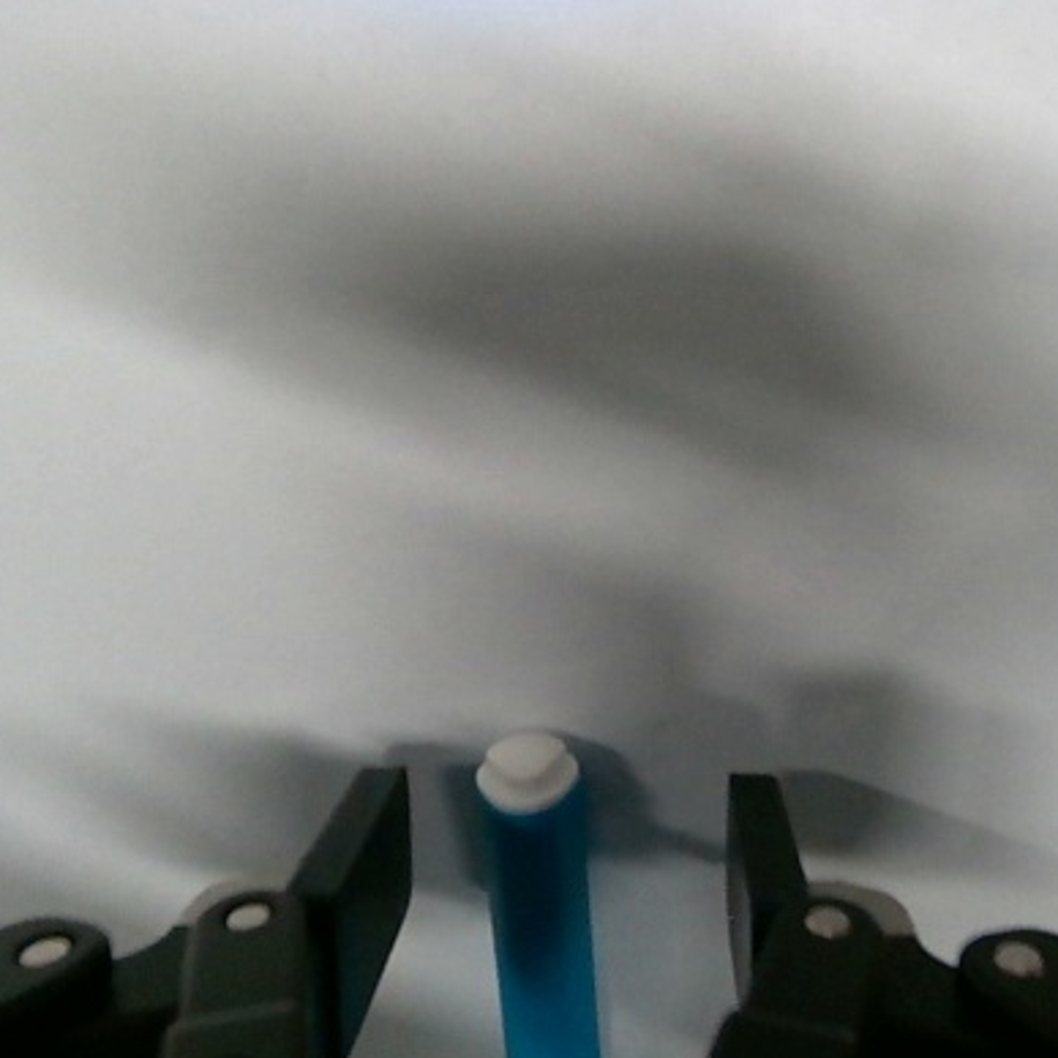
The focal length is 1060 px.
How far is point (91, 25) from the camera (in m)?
0.138
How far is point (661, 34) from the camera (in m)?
0.135
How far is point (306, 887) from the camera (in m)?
0.123
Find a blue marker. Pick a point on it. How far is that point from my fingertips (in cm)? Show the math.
Where the fingertips would meet: pixel (572, 833), depth ≈ 16.4 cm
Blue marker: pixel (530, 778), depth ≈ 15.3 cm
Forward = object depth - fingertip depth = 15.3 - 16.4 = -1.1 cm
Right of the fingertips ≈ -0.5 cm
Down from the fingertips ≈ -1.2 cm
Distance = √(forward² + right² + down²) = √((-1.1)² + (-0.5)² + (-1.2)²) = 1.7 cm
